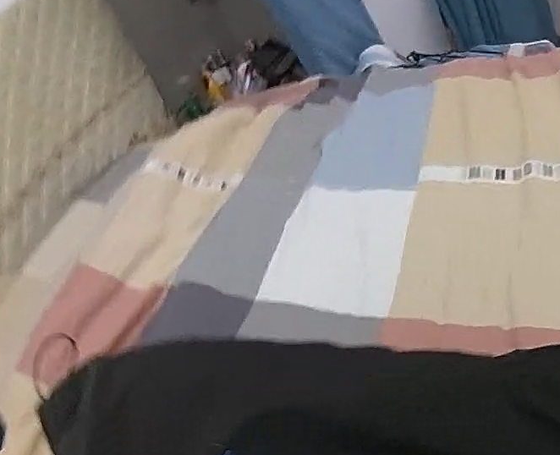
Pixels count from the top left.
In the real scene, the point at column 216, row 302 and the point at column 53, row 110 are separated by 681mm, point to point.
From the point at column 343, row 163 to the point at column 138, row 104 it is 703mm.
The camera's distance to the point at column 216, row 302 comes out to 585mm.
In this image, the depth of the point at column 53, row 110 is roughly 1008mm.
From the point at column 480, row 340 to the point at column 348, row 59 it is 903mm.
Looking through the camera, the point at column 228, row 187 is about 796mm away.
